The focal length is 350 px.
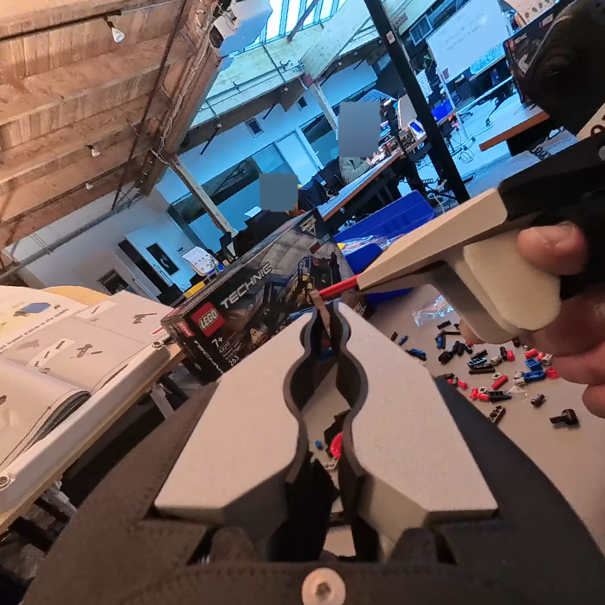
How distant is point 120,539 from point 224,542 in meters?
0.02

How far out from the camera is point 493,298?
0.451ft

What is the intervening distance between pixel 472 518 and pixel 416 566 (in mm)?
17

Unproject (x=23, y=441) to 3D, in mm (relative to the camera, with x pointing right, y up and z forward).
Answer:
(-240, -125, 311)

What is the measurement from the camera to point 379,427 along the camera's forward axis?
7.6cm

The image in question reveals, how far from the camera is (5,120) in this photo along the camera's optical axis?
4.12 metres

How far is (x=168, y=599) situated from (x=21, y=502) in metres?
0.35

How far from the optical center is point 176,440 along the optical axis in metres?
0.08

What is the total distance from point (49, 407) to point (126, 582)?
1.154 feet

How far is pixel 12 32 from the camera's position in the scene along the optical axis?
11.972 ft

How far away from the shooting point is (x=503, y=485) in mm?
61

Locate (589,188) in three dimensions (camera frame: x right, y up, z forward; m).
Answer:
(0.109, 0.041, 0.133)

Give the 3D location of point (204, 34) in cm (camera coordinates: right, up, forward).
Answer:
(-110.4, 304.8, 472.4)

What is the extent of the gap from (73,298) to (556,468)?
1.923 feet

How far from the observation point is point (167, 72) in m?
5.53

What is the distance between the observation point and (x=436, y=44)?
15.639ft

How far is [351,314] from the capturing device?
0.405 ft
